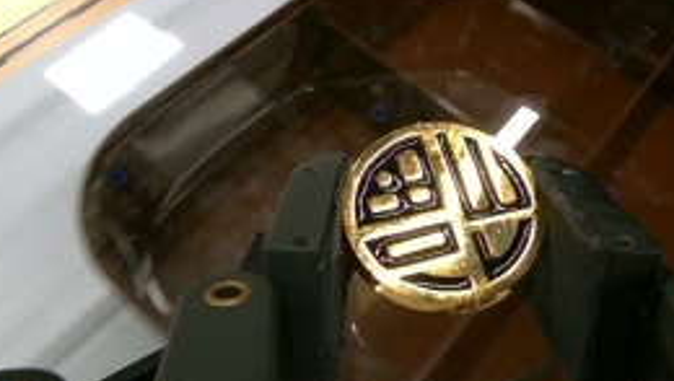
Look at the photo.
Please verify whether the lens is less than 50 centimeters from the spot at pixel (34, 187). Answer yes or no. yes
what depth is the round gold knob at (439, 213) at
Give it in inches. 3.4 inches.
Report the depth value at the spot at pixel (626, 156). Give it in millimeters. The spot at pixel (626, 156) sits about 257 millimeters away.
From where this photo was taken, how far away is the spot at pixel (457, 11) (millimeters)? It's 298 millimeters away.
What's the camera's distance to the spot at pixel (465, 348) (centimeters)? 21.8 centimeters.
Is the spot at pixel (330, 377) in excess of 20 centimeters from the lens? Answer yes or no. no
